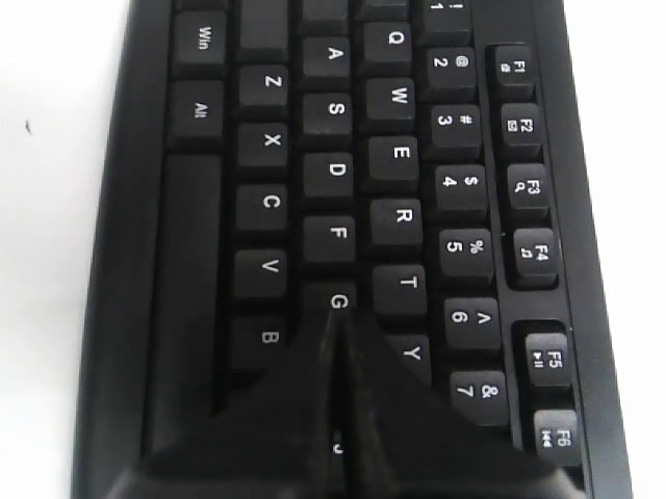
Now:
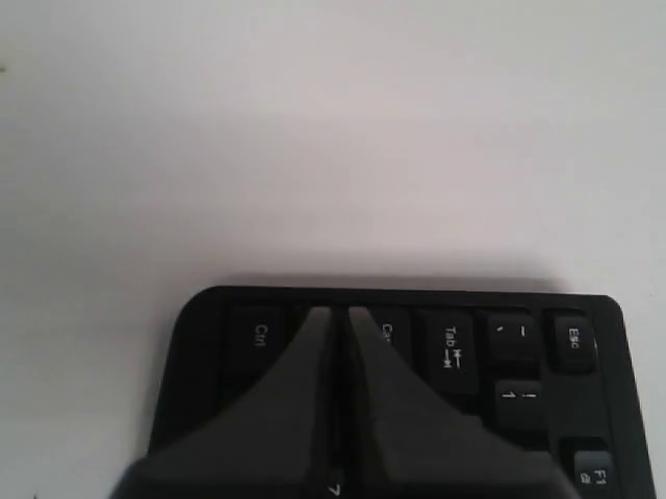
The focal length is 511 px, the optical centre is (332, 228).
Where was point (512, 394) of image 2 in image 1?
[440, 6]
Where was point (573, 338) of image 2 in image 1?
out of view
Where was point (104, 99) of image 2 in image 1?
out of view
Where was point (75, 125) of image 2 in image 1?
out of view
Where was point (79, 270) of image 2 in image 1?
out of view
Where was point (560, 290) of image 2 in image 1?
out of view
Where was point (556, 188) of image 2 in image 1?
out of view
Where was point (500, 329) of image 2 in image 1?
out of view
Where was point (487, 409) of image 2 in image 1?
[416, 20]
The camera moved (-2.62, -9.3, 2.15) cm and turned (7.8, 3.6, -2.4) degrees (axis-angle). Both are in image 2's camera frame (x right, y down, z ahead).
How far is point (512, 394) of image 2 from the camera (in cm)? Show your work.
In image 1: (440, 6)
Lens distortion: small
Corrected for the turn = (440, 6) rotated by (-7.8, -3.6, 2.4) degrees = (410, 90)
Parallax in y = 90 − 394 = -304 px
Pixels from centre = 90 − 228 = -138 px
Depth = (focal length × move down − pixels from centre × move ahead) ÷ parallax = (511 × (-9.3) − (-138) × 2.15) ÷ (-304) = (-4752.3 − (-296.7)) ÷ (-304) = -4455.6 ÷ (-304) = 14.7 cm
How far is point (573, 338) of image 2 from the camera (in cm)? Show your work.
In image 1: out of view, so can't triangulate
Estimated depth ≈ 15.6 cm
